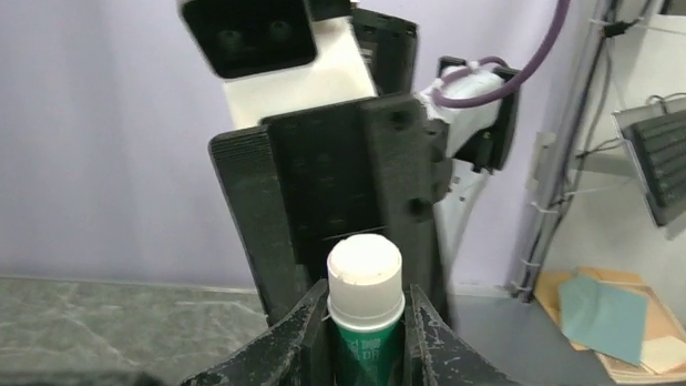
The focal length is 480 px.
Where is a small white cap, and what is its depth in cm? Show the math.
Pixel: (365, 260)
Opposite edges: (364, 234), (366, 330)
Apparent size = √((366 − 364)² + (330 − 234)²) = 96 px
Physical size ≈ 2.3 cm
Distance from the camera = focal length × physical size ÷ apparent size = 480 × 2.3 ÷ 96 = 11.5 cm
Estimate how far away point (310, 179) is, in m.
0.179
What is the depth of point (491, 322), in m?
0.835
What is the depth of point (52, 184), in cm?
78.1
